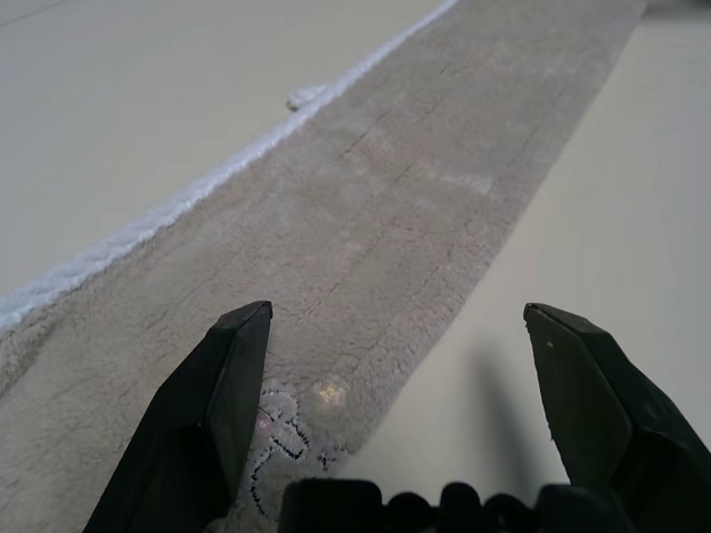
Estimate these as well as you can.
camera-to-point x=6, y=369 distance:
152 mm
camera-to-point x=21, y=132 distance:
248 mm
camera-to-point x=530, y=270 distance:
179 mm
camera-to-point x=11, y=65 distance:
296 mm
